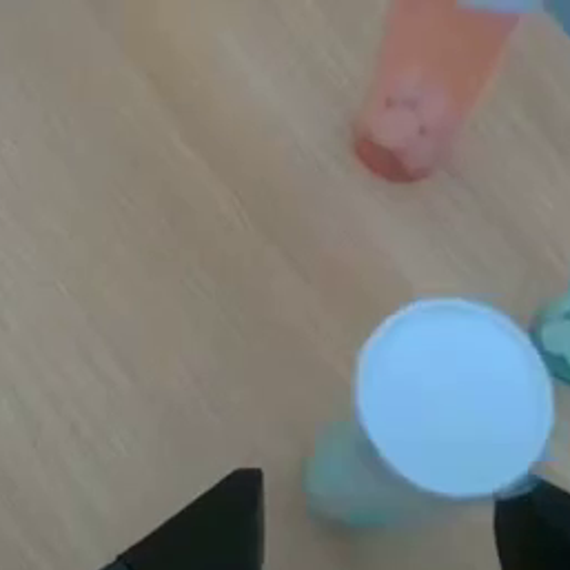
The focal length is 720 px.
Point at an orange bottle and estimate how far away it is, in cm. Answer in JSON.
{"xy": [444, 38], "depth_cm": 13.3}
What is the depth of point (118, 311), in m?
0.15
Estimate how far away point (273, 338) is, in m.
0.16
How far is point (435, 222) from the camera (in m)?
0.17
